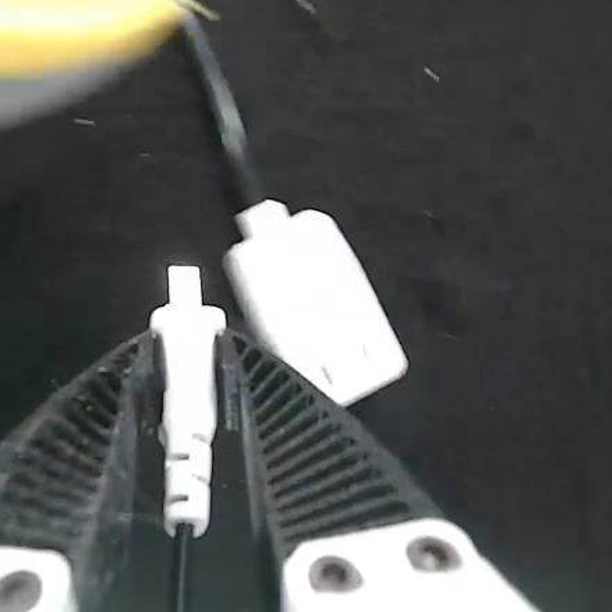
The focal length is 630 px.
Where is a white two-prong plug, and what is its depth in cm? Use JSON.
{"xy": [184, 410], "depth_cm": 11.6}
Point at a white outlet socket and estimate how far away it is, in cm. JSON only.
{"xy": [314, 303], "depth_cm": 16.0}
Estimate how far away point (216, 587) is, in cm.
16.5
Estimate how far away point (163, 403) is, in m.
0.117
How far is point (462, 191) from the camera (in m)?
0.191
